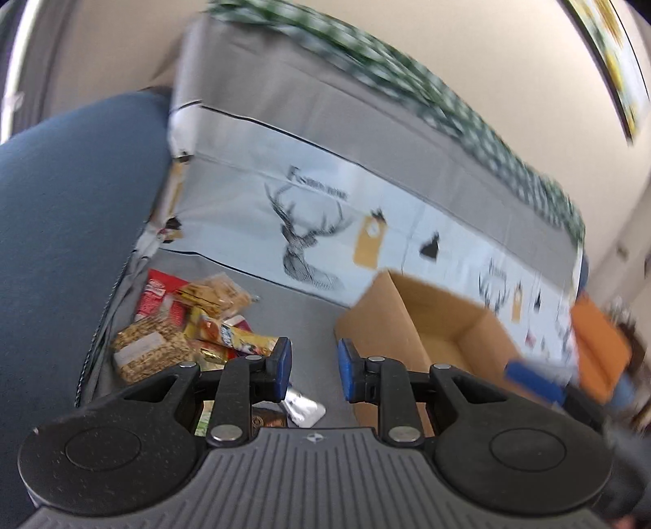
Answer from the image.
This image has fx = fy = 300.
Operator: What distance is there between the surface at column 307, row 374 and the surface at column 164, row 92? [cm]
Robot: 59.4 cm.
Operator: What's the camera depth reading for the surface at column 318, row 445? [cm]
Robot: 5.7 cm.
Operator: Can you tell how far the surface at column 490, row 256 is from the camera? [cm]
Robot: 78.6 cm.
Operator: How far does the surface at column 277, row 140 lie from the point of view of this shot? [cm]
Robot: 52.9 cm.
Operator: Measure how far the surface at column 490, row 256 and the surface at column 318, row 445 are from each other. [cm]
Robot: 89.2 cm.
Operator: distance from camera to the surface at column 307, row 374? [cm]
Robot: 37.5 cm.
